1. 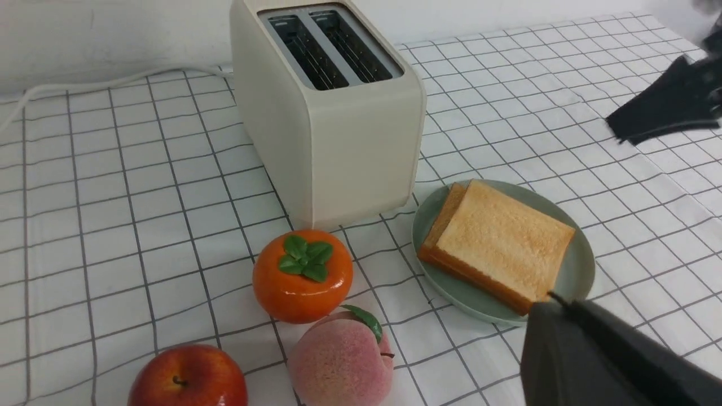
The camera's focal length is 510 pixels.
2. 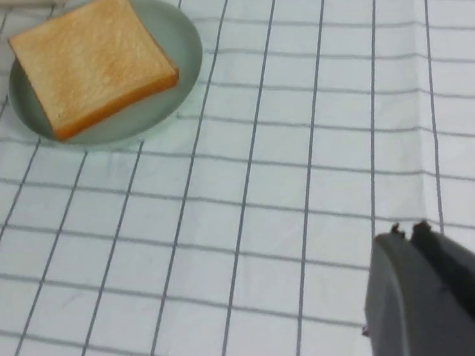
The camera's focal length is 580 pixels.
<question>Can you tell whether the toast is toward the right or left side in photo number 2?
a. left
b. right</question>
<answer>a.</answer>
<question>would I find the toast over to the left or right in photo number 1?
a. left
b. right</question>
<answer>b.</answer>
